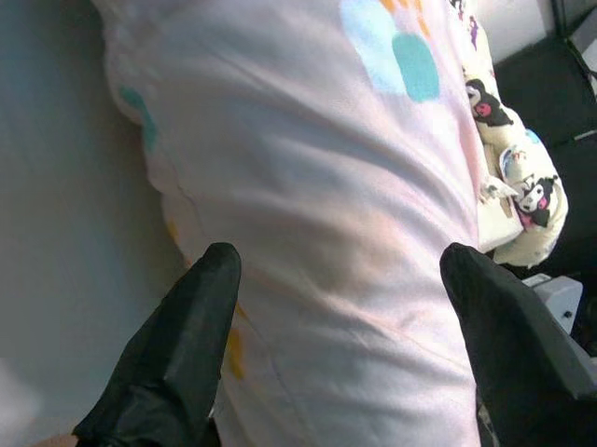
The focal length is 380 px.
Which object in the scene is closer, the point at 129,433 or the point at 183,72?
the point at 129,433

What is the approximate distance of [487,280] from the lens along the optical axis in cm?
8.6

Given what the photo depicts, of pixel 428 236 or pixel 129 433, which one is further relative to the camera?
pixel 428 236

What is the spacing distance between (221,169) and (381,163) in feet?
0.19

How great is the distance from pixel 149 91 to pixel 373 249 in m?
0.10

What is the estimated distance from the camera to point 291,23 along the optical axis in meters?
0.13

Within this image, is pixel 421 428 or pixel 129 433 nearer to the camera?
pixel 129 433

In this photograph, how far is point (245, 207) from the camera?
0.13m

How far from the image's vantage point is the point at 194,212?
147mm

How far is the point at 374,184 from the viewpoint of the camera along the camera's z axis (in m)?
0.13

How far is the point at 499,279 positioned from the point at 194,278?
6.9 cm

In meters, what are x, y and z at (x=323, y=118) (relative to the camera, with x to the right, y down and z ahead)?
(0.007, -0.035, 0.127)

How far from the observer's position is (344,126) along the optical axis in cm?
12.9

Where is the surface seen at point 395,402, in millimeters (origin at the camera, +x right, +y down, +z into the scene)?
(32, 62, 129)

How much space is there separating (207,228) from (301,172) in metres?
0.04

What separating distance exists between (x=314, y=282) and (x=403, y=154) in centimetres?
5.6

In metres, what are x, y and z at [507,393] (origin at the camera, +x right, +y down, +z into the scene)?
(0.040, 0.033, 0.073)

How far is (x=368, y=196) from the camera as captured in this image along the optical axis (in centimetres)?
13.0

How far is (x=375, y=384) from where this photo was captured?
0.13 meters

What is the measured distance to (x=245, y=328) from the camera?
0.465ft

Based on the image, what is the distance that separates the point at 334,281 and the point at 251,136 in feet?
0.19
